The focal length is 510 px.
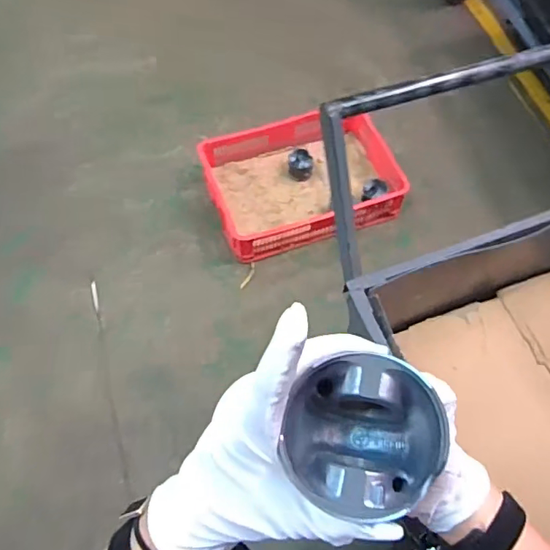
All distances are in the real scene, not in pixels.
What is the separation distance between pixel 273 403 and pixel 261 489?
56 mm

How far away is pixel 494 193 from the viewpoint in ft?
6.074

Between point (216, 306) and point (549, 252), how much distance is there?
0.975 metres

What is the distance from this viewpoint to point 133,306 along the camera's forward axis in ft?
5.378

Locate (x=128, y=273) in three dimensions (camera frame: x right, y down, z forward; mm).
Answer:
(-469, -2, 1711)

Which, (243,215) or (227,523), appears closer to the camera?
(227,523)

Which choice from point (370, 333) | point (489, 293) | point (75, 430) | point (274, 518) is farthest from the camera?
point (75, 430)

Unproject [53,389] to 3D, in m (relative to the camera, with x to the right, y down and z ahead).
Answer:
(-0.639, 0.336, 1.535)

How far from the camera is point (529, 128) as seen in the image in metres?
1.835

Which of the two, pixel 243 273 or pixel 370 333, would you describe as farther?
pixel 243 273

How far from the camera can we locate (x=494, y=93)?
72.94 inches

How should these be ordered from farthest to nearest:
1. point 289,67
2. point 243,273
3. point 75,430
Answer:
1. point 289,67
2. point 243,273
3. point 75,430

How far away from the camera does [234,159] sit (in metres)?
1.813

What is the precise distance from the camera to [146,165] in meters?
1.969

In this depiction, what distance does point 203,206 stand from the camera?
1.776 metres

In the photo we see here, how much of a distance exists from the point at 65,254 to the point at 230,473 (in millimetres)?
1688

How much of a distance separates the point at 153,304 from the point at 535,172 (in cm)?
141.9

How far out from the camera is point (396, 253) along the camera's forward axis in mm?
1706

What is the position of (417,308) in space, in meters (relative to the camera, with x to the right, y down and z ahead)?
(0.325, 0.077, 1.145)

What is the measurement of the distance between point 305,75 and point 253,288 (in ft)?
3.172

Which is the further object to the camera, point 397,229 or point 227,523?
point 397,229

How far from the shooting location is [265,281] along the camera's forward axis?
1662mm

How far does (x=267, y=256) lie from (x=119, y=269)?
0.492 metres
